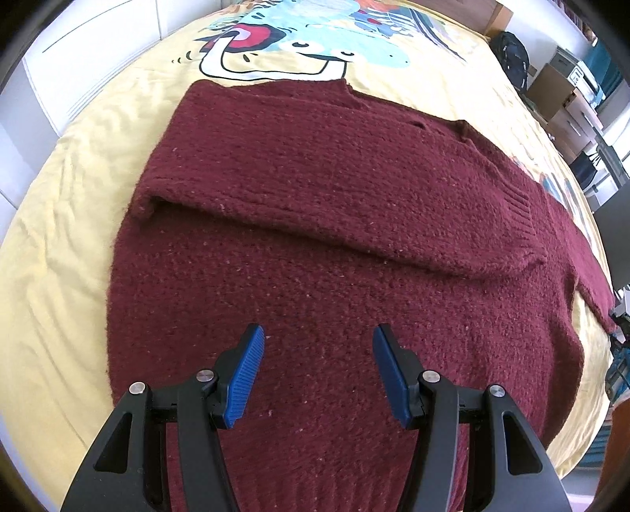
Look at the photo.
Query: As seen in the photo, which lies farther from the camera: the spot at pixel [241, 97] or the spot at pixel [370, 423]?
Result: The spot at pixel [241, 97].
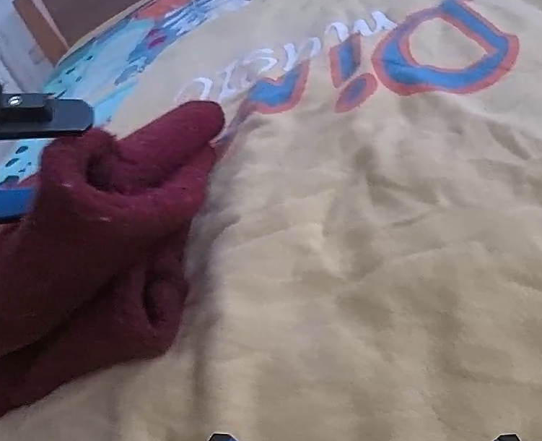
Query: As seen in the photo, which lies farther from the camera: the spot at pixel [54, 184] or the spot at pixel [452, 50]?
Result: The spot at pixel [452, 50].
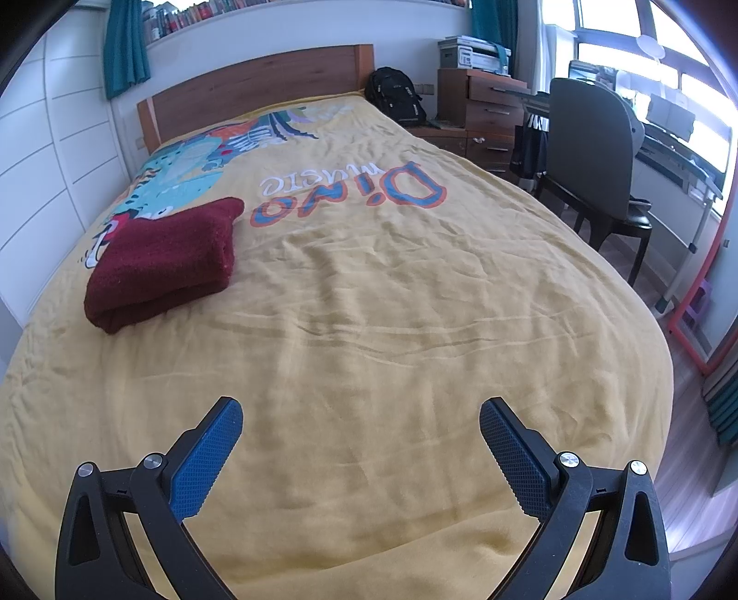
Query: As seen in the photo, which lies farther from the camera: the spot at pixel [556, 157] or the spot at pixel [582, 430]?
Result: The spot at pixel [556, 157].
